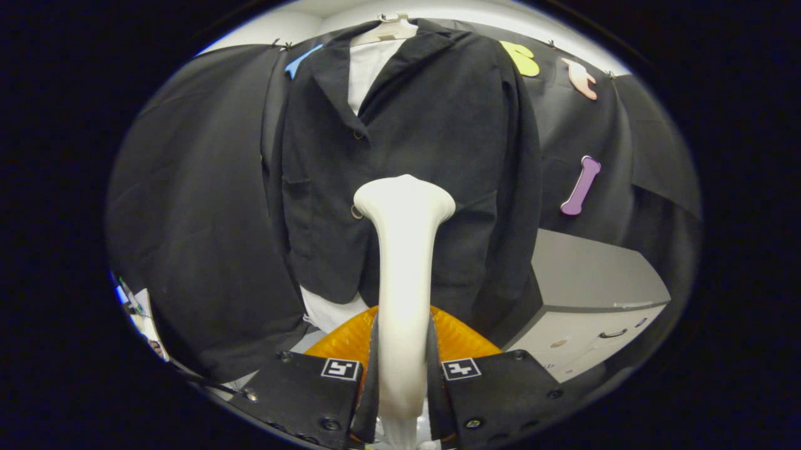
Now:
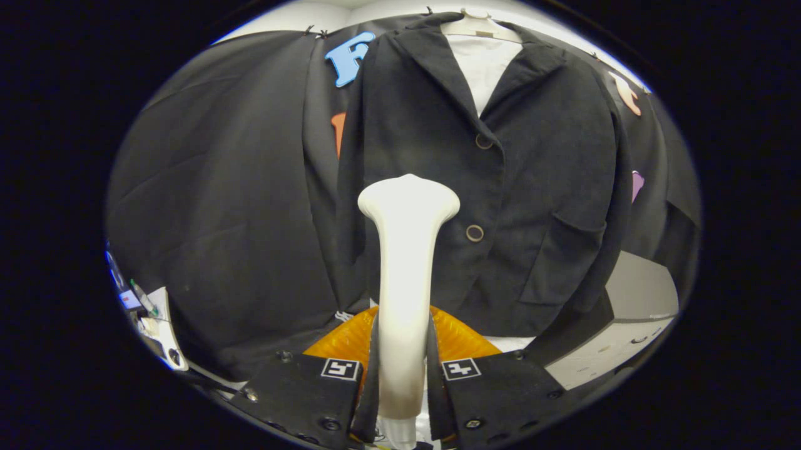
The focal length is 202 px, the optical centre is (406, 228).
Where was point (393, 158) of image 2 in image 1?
[299, 159]
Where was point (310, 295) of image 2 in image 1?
[275, 296]
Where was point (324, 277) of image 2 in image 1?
[287, 279]
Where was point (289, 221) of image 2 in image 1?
[250, 225]
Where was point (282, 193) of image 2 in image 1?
[243, 198]
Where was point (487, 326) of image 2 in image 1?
hidden
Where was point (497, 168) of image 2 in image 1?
[369, 154]
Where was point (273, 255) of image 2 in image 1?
[238, 257]
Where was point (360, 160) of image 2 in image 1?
[283, 163]
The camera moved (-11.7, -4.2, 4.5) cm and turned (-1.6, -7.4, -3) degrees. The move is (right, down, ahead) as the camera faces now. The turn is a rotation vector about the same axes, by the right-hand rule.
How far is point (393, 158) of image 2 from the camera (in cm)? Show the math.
In image 1: (299, 159)
Lens distortion: too large to triangulate
Depth by eye: about 25.7 cm
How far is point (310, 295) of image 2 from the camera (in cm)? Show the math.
In image 1: (275, 296)
Lens distortion: too large to triangulate
Depth by eye: about 100.2 cm
